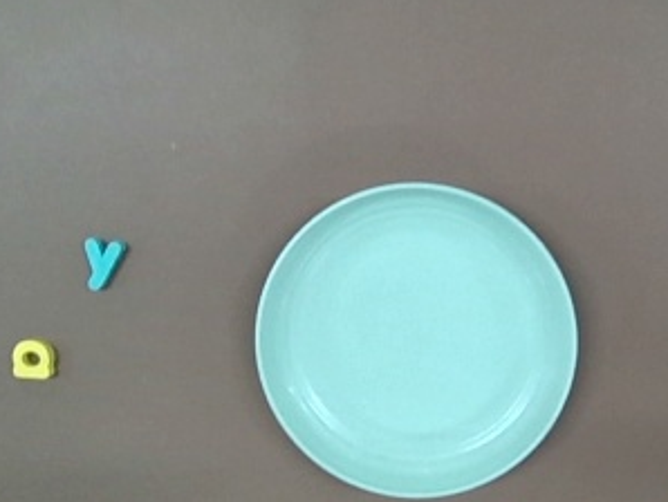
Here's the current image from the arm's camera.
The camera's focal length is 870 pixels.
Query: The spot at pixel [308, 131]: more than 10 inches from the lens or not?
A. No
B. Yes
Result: B
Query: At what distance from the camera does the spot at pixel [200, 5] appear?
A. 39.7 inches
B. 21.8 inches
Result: B
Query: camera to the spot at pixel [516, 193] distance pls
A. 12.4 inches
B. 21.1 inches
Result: B
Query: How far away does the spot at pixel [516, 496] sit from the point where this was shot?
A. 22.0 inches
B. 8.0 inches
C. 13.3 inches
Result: A
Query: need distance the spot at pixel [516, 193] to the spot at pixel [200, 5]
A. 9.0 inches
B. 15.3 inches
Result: A
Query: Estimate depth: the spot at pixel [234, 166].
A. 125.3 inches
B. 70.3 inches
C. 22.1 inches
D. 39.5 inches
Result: C
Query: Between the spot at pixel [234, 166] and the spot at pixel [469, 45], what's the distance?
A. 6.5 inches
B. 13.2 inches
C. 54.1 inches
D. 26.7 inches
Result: A
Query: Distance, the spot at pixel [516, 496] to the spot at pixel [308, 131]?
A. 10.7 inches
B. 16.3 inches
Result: A
